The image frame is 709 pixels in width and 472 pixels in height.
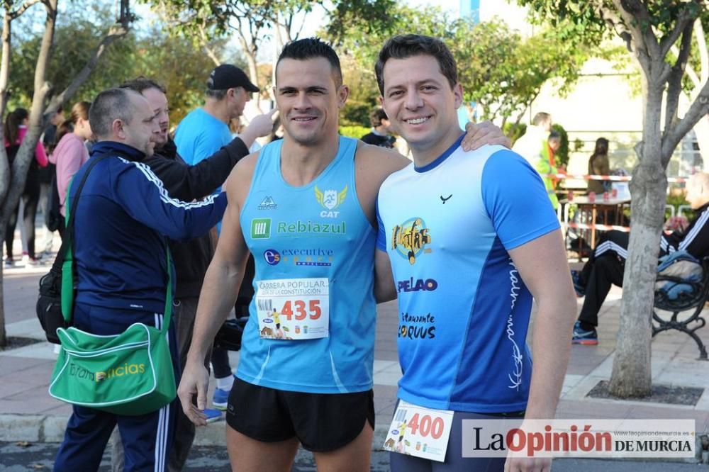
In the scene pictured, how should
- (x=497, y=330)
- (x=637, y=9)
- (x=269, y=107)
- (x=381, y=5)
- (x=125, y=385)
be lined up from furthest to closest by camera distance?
1. (x=269, y=107)
2. (x=381, y=5)
3. (x=637, y=9)
4. (x=125, y=385)
5. (x=497, y=330)

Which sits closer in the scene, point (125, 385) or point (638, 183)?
point (125, 385)

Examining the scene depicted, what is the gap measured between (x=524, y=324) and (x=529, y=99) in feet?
87.8

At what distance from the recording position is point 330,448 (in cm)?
326

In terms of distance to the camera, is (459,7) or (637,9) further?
(459,7)

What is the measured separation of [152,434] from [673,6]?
4.83 metres

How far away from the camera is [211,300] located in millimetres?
3512

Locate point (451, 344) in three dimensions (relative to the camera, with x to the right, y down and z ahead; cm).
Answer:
(27, 30, 268)

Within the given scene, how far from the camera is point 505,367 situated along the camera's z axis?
8.70 feet

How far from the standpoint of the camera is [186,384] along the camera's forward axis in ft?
11.3

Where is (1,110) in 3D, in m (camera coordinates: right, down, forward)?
(-3.05, -1.08, 8.43)

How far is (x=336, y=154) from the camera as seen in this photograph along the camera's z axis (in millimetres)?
3434

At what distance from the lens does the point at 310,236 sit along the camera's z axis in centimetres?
329

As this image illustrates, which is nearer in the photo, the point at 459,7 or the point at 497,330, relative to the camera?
the point at 497,330

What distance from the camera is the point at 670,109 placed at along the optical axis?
688 centimetres

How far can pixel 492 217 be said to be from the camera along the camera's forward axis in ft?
8.62

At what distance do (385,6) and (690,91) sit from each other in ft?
21.3

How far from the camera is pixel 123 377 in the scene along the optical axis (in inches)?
156

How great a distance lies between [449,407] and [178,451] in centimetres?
247

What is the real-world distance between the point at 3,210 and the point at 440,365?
664cm

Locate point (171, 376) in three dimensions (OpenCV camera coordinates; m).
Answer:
(-0.76, 0.58, 4.04)

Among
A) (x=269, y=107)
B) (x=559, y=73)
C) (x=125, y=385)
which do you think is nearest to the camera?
(x=125, y=385)

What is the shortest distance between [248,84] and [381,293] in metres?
3.35
